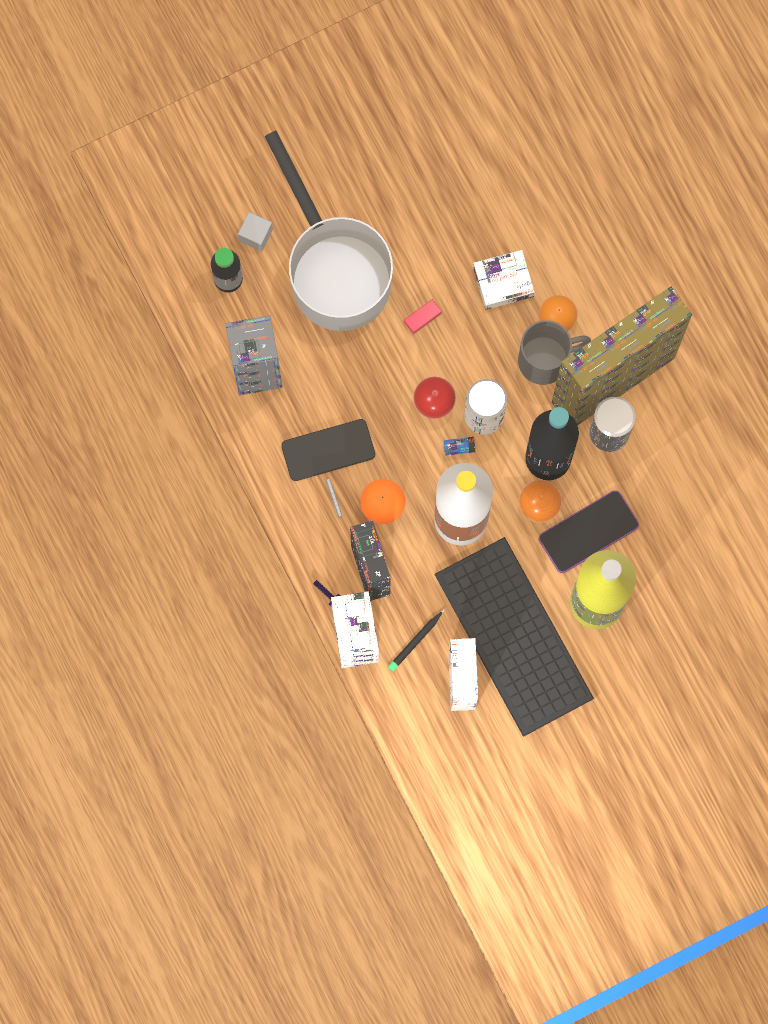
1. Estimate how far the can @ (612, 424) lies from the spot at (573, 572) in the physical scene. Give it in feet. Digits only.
0.8
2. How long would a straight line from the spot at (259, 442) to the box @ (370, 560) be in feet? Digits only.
1.1
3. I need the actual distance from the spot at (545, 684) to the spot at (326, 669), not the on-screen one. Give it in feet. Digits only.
3.0
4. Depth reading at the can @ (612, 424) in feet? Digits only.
15.2
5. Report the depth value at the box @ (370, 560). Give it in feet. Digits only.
14.9
